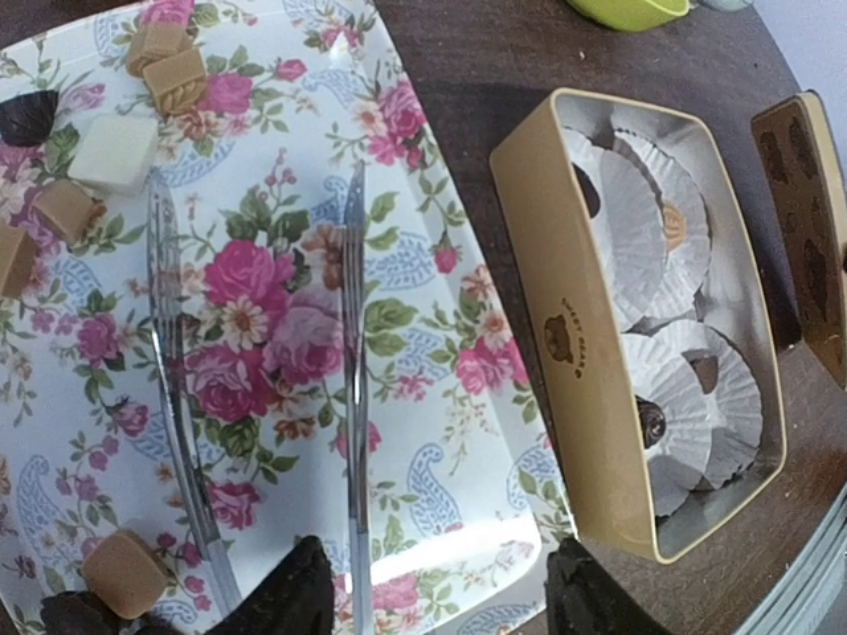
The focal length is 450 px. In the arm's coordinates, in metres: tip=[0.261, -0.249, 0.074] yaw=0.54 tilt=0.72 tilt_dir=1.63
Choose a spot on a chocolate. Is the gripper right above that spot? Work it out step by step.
Chocolate: at (175, 80)
Going straight down, the gripper lands at: (377, 509)
Offset right in the image ≈ -0.088 m
Offset up in the image ≈ 0.147 m
Image right, in the arm's axes = (cos(yaw), sin(yaw)) = (cos(0.54), sin(0.54)) = (0.858, 0.514)
Image up, in the arm's axes = (-sin(yaw), cos(yaw)) = (-0.514, 0.858)
Move = offset right * image right + offset up * image up = -0.088 * (0.858, 0.514) + 0.147 * (-0.514, 0.858) = (-0.151, 0.081) m
Target = tip + move = (0.261, -0.249) + (-0.151, 0.081) = (0.110, -0.168) m
Length of the move = sqrt((-0.151)^2 + 0.081^2) = 0.171 m
Lined up (within 0.02 m)? 0.171 >= 0.02, so no
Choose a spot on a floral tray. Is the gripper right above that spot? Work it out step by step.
Floral tray: at (310, 95)
Going straight down, the gripper lands at: (377, 509)
Offset right in the image ≈ -0.036 m
Offset up in the image ≈ 0.162 m
Image right, in the arm's axes = (cos(yaw), sin(yaw)) = (cos(0.54), sin(0.54)) = (0.858, 0.514)
Image up, in the arm's axes = (-sin(yaw), cos(yaw)) = (-0.514, 0.858)
Move = offset right * image right + offset up * image up = -0.036 * (0.858, 0.514) + 0.162 * (-0.514, 0.858) = (-0.114, 0.120) m
Target = tip + move = (0.261, -0.249) + (-0.114, 0.120) = (0.147, -0.129) m
Length of the move = sqrt((-0.114)^2 + 0.120^2) = 0.166 m
Lined up (within 0.02 m)? 0.166 >= 0.02, so no
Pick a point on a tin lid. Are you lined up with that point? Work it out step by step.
Tin lid: at (792, 132)
Going straight down, the gripper lands at: (377, 509)
Offset right in the image ≈ 0.238 m
Offset up in the image ≈ 0.197 m
Image right, in the arm's axes = (cos(yaw), sin(yaw)) = (cos(0.54), sin(0.54)) = (0.858, 0.514)
Image up, in the arm's axes = (-sin(yaw), cos(yaw)) = (-0.514, 0.858)
Move = offset right * image right + offset up * image up = 0.238 * (0.858, 0.514) + 0.197 * (-0.514, 0.858) = (0.103, 0.291) m
Target = tip + move = (0.261, -0.249) + (0.103, 0.291) = (0.364, 0.042) m
Length of the move = sqrt(0.103^2 + 0.291^2) = 0.309 m
Lined up (within 0.02 m)? 0.309 >= 0.02, so no
